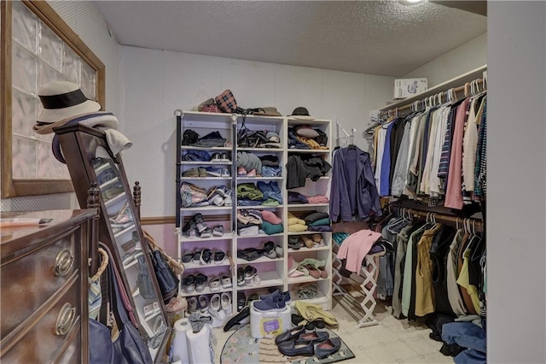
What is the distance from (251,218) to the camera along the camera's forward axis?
89.4 inches

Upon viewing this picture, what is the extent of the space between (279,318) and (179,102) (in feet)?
6.84

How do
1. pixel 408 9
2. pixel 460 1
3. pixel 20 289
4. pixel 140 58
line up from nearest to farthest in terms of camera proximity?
1. pixel 20 289
2. pixel 460 1
3. pixel 408 9
4. pixel 140 58

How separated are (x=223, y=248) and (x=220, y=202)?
53 centimetres

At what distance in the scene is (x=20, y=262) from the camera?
448 millimetres

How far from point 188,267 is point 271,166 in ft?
3.78

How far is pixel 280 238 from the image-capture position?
2.49 meters

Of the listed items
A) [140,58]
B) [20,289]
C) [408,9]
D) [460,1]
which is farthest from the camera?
[140,58]

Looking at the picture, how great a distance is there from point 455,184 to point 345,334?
4.65 ft

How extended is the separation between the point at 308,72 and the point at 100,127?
7.01 feet

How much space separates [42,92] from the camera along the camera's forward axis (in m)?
0.97

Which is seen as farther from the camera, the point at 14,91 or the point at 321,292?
the point at 321,292

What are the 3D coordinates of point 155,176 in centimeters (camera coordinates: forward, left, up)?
(231, 109, 5)

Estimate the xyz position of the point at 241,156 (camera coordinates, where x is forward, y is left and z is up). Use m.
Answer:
(2.22, 0.28, 0.22)

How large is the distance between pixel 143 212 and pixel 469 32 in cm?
316

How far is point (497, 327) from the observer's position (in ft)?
1.86

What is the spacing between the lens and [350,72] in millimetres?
2793

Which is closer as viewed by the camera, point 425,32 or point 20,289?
point 20,289

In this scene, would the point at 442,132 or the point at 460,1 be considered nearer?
the point at 460,1

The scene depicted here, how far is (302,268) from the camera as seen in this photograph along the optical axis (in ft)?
8.03

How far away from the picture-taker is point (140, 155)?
89.6 inches

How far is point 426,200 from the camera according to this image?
2039 millimetres

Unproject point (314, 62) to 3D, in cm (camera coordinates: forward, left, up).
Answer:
(256, -43, 122)
